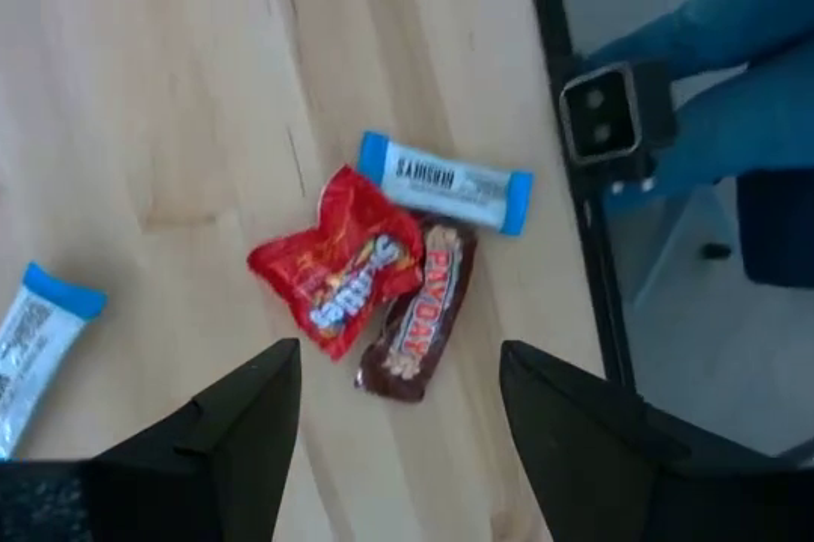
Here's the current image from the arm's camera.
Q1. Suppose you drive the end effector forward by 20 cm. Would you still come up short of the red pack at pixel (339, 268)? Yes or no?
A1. no

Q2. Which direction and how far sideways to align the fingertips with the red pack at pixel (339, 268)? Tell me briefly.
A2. For the red pack at pixel (339, 268): 1.9 cm left.

